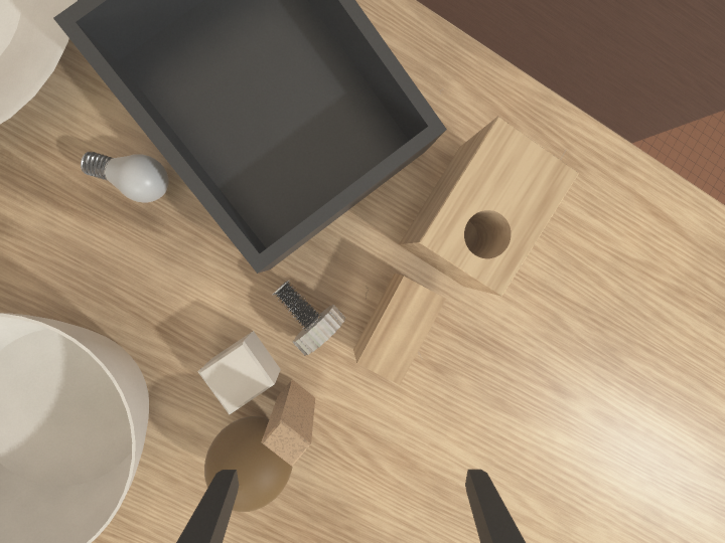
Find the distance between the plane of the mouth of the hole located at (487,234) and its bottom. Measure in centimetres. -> 4
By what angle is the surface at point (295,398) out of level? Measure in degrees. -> 90
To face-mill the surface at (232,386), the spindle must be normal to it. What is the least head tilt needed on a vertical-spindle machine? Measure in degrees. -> 0
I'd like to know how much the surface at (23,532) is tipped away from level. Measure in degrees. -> 71
